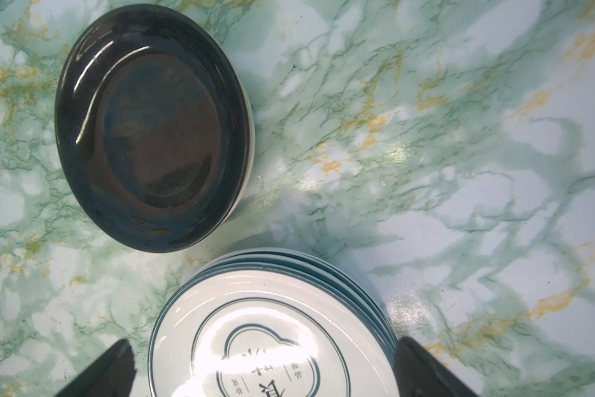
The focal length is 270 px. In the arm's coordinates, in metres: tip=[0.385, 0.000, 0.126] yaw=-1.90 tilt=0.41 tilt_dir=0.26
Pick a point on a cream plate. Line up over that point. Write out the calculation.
Cream plate: pixel (269, 369)
Going straight down, the gripper lands at: (287, 271)
Gap right in the image: about -0.014 m
Gap up in the image: about -0.076 m
Image right, in the arm's axes = (cos(yaw), sin(yaw)) = (cos(-1.90), sin(-1.90)) = (-0.323, -0.946)
Image up, in the arm's axes = (-sin(yaw), cos(yaw)) = (0.946, -0.323)
Move = gap right * image right + gap up * image up = -0.014 * (-0.323, -0.946) + (-0.076) * (0.946, -0.323) = (-0.067, 0.038) m
Target = tip + move = (0.385, 0.000) + (-0.067, 0.038) = (0.318, 0.038) m
Distance to move = sqrt((-0.067)^2 + 0.038^2) = 0.077 m
Lined up before moving (within 0.02 m)? 0.077 >= 0.02, so no
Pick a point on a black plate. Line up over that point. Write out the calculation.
Black plate: pixel (154, 131)
Going straight down, the gripper lands at: (287, 271)
Gap right in the image: about -0.098 m
Gap up in the image: about 0.082 m
Image right, in the arm's axes = (cos(yaw), sin(yaw)) = (cos(-1.90), sin(-1.90)) = (-0.323, -0.946)
Image up, in the arm's axes = (-sin(yaw), cos(yaw)) = (0.946, -0.323)
Move = gap right * image right + gap up * image up = -0.098 * (-0.323, -0.946) + 0.082 * (0.946, -0.323) = (0.109, 0.066) m
Target = tip + move = (0.385, 0.000) + (0.109, 0.066) = (0.494, 0.066) m
Distance to move = sqrt(0.109^2 + 0.066^2) = 0.127 m
Lined up before moving (within 0.02 m)? 0.127 >= 0.02, so no
